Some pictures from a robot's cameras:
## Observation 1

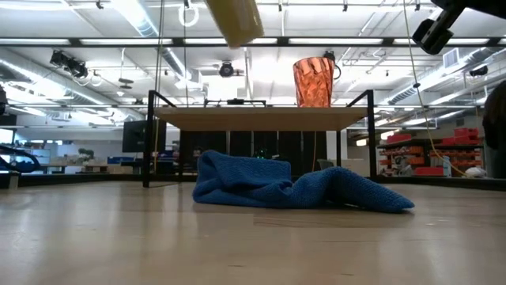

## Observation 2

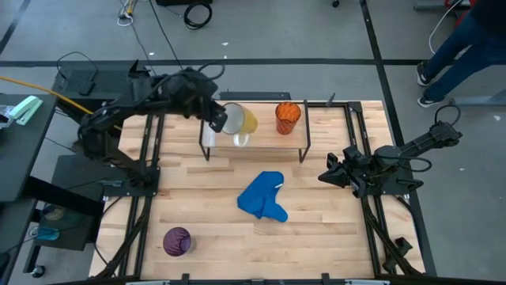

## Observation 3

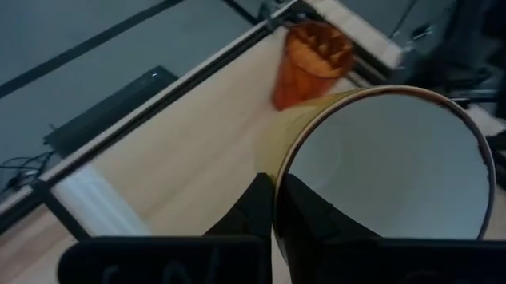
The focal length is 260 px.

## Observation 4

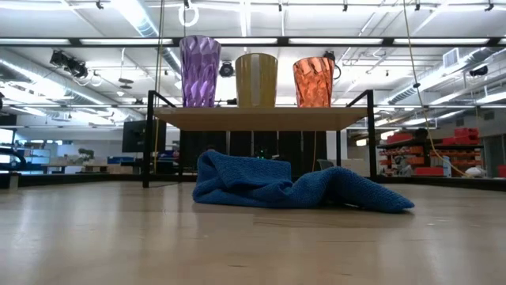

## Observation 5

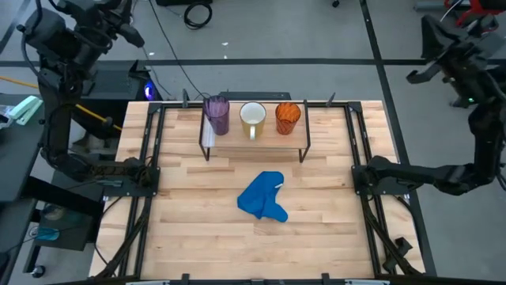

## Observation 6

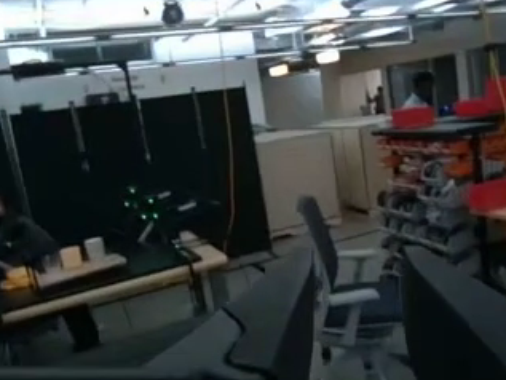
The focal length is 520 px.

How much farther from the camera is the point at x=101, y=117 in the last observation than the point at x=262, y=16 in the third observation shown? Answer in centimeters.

258.6 centimeters

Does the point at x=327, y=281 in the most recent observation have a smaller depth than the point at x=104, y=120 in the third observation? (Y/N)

N

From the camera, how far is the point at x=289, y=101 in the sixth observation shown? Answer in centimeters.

505.3 centimeters

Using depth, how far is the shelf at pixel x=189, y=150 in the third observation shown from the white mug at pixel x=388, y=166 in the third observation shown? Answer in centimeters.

26.2 centimeters

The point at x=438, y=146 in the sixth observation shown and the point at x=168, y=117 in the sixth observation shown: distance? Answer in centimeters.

179.2 centimeters

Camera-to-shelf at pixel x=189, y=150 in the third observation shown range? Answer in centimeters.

34.4 centimeters

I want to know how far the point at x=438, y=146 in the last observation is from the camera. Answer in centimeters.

328.0 centimeters

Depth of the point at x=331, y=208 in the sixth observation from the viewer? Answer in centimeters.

500.8 centimeters

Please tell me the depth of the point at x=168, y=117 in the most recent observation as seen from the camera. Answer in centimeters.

351.1 centimeters

